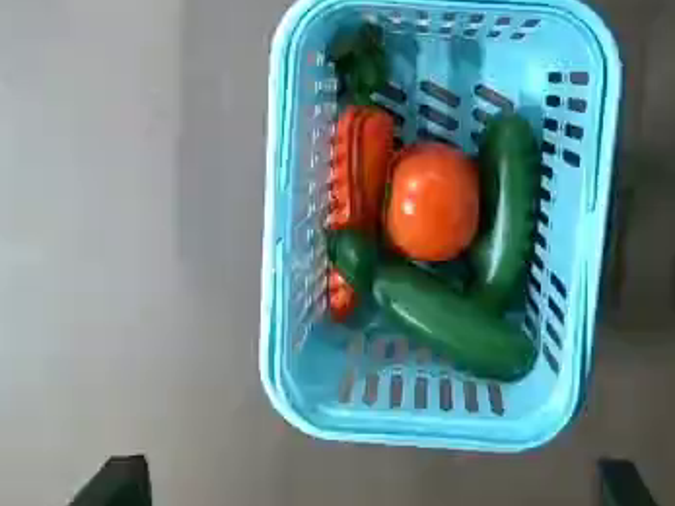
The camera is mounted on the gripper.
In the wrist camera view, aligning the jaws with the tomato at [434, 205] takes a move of 18 mm to the right and 11 mm up.
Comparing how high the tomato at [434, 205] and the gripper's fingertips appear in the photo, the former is higher.
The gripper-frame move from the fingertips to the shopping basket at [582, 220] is 104 mm to the right, 10 mm up and 290 mm forward.
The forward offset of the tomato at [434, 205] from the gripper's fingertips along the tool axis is 361 mm.
